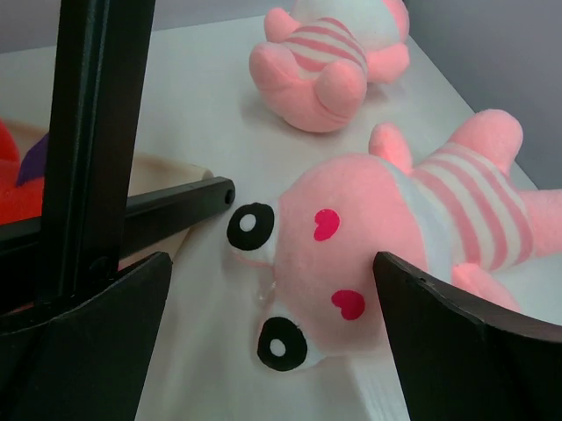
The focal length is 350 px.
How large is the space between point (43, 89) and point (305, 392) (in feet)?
1.30

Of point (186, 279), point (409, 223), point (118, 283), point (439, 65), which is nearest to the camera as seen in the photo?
point (118, 283)

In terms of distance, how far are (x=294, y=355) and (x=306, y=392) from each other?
4.0cm

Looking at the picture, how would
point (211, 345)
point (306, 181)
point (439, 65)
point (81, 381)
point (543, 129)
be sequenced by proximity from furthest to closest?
point (439, 65)
point (543, 129)
point (211, 345)
point (306, 181)
point (81, 381)

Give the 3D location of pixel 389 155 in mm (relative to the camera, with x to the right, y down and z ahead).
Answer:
(66, -35, 209)

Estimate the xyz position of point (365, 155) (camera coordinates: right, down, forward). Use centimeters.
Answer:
(4.6, -3.2, 18.8)

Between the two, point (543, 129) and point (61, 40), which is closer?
point (61, 40)

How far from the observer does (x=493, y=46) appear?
334 millimetres

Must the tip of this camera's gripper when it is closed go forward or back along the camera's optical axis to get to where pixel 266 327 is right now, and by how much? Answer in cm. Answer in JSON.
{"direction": "forward", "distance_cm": 3.0}

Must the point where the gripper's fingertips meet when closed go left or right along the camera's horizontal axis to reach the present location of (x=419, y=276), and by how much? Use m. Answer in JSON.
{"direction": "right", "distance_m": 0.049}

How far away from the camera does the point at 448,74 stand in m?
0.40

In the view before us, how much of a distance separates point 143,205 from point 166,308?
8.6cm

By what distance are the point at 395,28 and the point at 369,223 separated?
225 millimetres

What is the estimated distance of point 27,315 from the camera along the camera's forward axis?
8.1 cm

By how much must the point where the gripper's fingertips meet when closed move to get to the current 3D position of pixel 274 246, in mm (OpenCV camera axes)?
(0, -3, 31)

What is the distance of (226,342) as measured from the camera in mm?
213

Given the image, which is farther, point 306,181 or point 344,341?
point 306,181

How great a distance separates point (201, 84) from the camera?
0.36 m

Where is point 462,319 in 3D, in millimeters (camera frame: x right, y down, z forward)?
(43, 25, 81)

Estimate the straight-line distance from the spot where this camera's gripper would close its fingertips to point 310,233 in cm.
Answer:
2.5

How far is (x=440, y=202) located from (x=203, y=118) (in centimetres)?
23.2

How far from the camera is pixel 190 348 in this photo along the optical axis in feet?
0.69

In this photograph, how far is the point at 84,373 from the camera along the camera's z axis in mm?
84

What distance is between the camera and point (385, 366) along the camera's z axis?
0.20m

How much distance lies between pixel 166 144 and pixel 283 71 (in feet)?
0.41

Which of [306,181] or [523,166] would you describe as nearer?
[306,181]

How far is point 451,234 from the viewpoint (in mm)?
183
